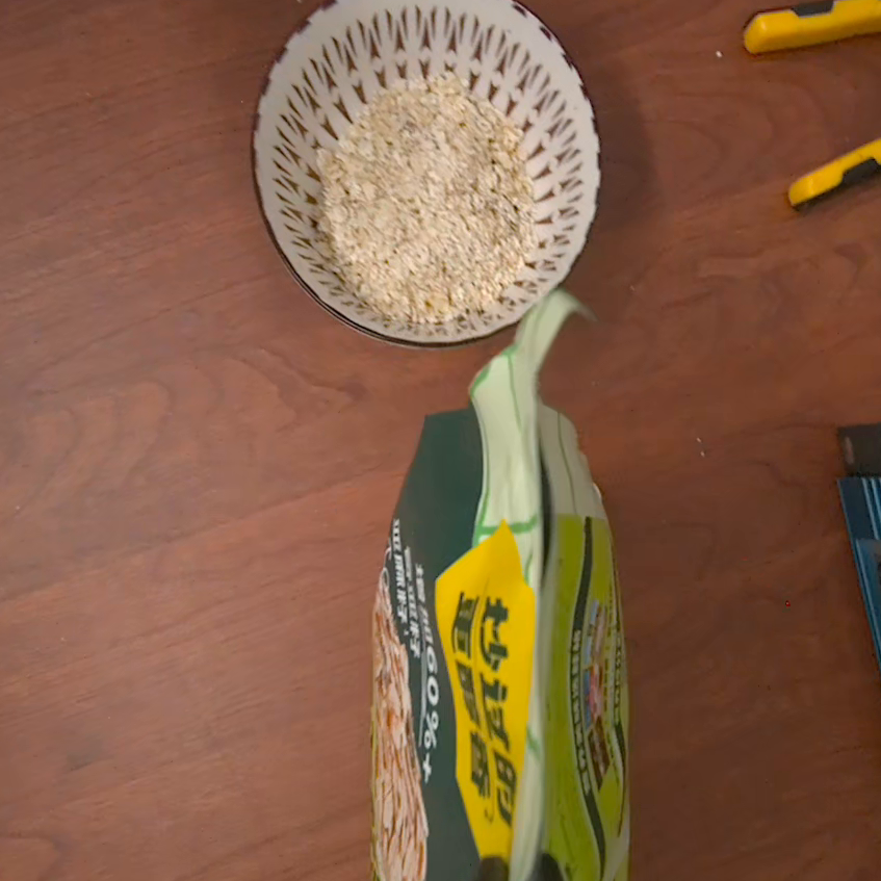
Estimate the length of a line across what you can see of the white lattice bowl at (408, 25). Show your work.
Physical span ≈ 12.2 cm
Edges: (265, 219), (586, 97)
Span in pixels = √((586 − 265)² + (219 − 97)²) = 343 px
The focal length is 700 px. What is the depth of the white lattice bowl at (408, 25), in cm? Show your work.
Depth = focal length × physical span ÷ span in pixels = 700 × 12.2 ÷ 343 = 24.9 cm
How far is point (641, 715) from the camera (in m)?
0.303
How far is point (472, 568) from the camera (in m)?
0.098
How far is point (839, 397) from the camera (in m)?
0.312
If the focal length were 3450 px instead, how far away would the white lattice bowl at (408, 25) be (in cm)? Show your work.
Depth = focal length × physical span ÷ span in pixels = 3450 × 12.2 ÷ 343 = 122.7 cm
